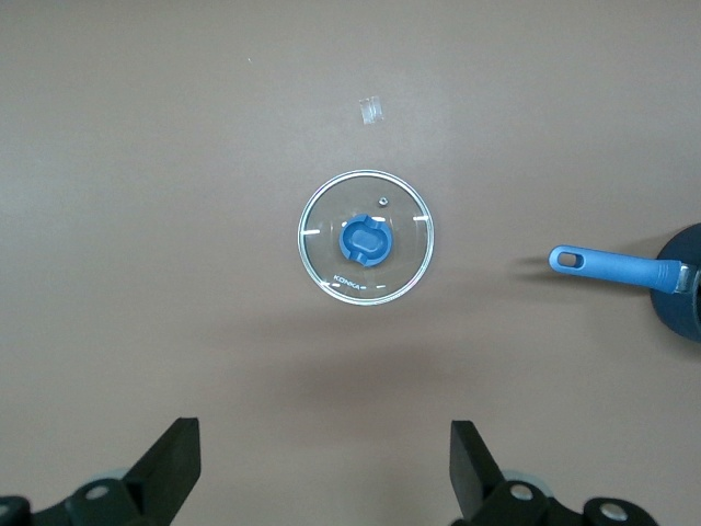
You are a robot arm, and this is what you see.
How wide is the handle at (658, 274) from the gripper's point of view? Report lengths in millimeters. about 29 millimeters
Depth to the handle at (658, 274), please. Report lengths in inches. about 17.9 inches
